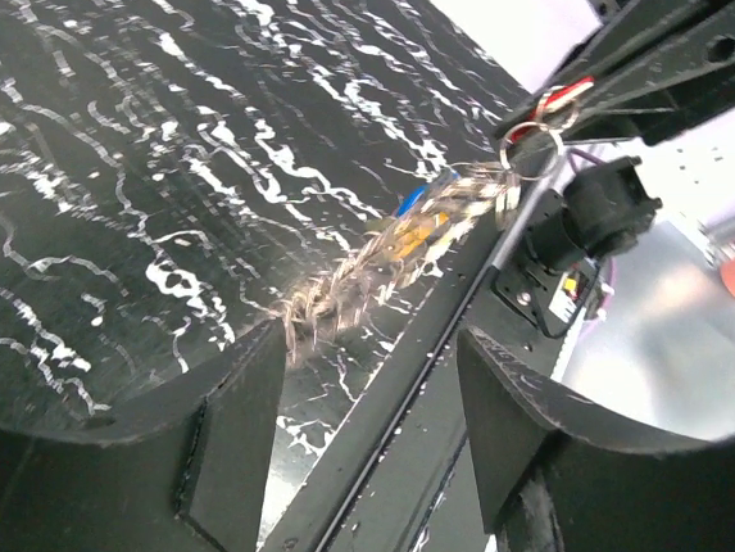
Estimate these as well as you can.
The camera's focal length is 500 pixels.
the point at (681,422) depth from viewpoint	59 centimeters.
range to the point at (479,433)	11 centimeters.
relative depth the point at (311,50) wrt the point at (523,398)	49 centimeters.
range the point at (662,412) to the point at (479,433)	58 centimeters.
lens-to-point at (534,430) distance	7 centimeters.
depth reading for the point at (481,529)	43 centimeters.
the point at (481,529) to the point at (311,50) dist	53 centimeters.
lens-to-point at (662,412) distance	58 centimeters.
